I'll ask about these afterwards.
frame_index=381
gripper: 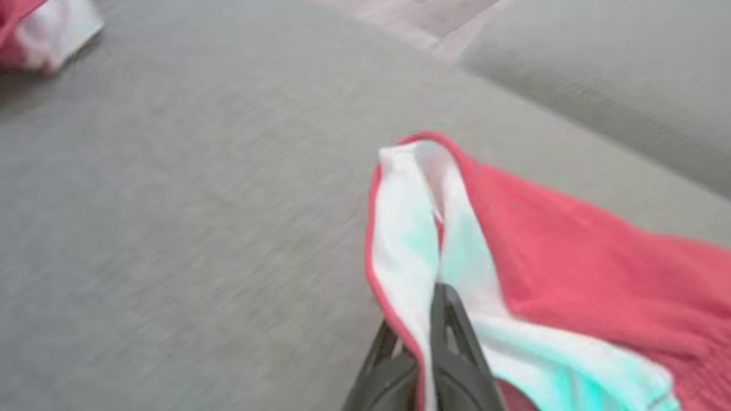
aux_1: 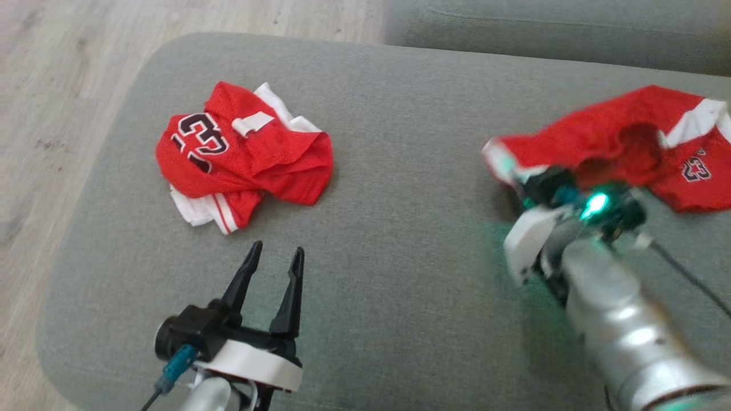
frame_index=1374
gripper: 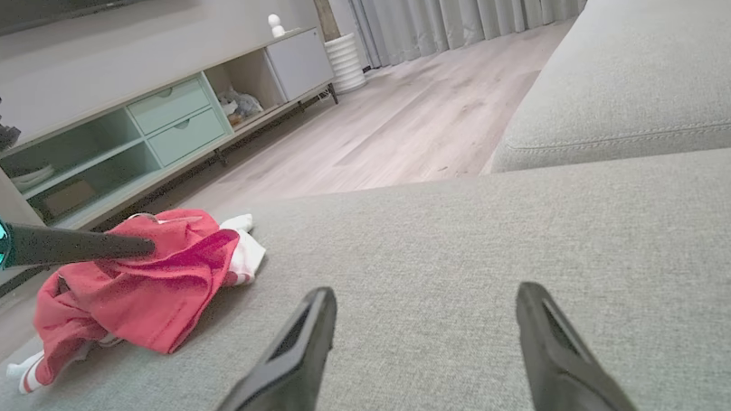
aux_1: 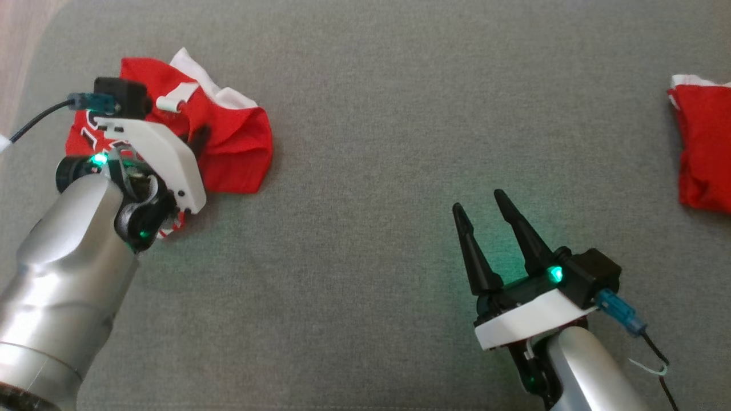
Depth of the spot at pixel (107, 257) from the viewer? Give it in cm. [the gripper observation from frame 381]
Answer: approx. 15.9 cm
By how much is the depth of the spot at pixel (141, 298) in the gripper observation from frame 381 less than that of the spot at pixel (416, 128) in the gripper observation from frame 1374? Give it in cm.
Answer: 185.8 cm
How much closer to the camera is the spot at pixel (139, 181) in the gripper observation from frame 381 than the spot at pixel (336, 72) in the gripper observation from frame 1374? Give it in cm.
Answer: 318.2 cm
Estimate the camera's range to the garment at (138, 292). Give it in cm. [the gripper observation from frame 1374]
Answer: approx. 30.4 cm
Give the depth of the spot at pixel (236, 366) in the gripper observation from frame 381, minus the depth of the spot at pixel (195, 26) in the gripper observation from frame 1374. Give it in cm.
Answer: -265.0 cm
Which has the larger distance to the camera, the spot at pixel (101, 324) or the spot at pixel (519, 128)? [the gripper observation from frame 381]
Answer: the spot at pixel (519, 128)
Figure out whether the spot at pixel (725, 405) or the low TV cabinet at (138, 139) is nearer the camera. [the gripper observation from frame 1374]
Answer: the spot at pixel (725, 405)
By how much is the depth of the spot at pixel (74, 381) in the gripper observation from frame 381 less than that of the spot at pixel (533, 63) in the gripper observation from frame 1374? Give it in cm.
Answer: 222.7 cm
